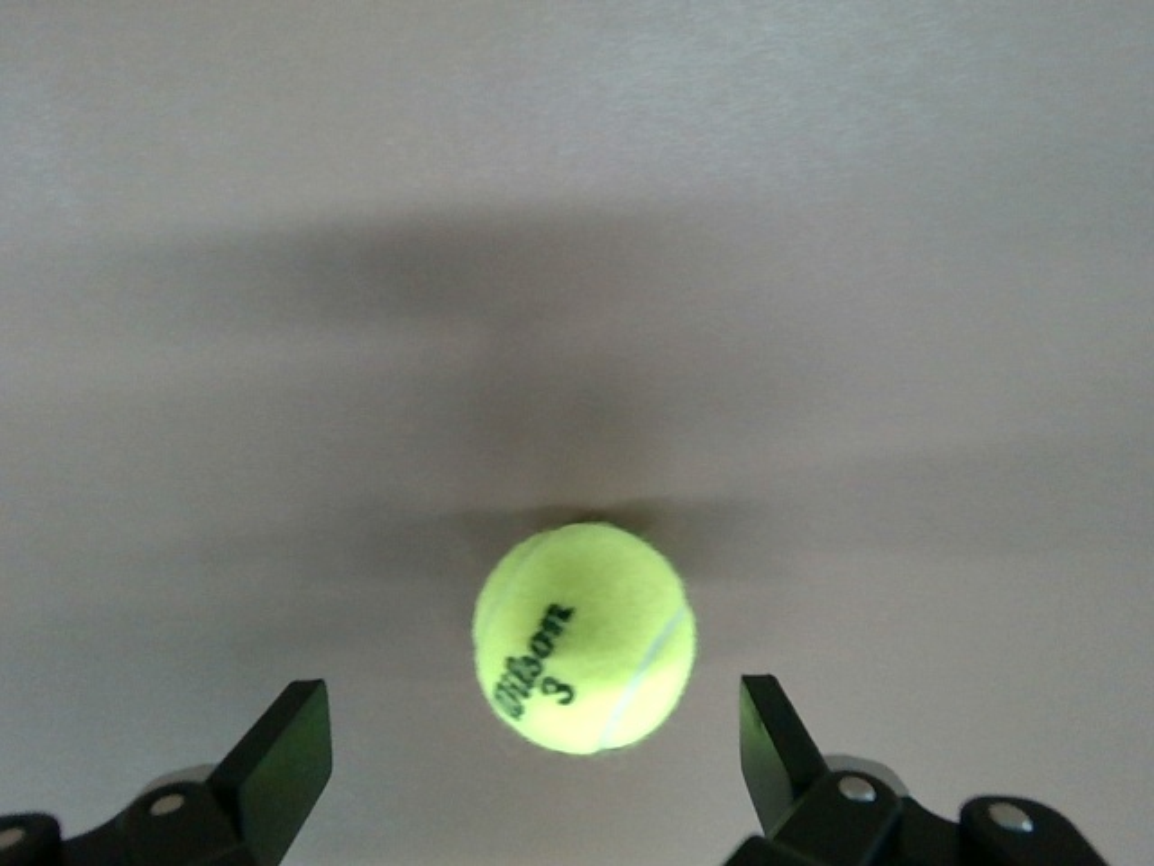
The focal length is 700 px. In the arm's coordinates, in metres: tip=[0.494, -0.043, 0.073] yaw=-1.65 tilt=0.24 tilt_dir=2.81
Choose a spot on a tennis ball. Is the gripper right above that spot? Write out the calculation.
Tennis ball: at (583, 621)
Going straight down, the gripper lands at: (546, 623)
Offset right in the picture ≈ 0.010 m
Offset up in the picture ≈ 0.001 m
Picture right, in the arm's axes = (cos(yaw), sin(yaw)) = (cos(-1.65), sin(-1.65)) = (-0.079, -0.997)
Picture up, in the arm's axes = (-sin(yaw), cos(yaw)) = (0.997, -0.079)
Move = offset right × picture right + offset up × picture up = 0.010 × (-0.079, -0.997) + 0.001 × (0.997, -0.079) = (0.000, -0.010) m
Target = tip + move = (0.494, -0.043) + (0.000, -0.010) = (0.494, -0.053) m
Length of the move = √(0.000² + (-0.010)²) = 0.010 m
Lined up (within 0.02 m)? 0.010 < 0.02, so yes
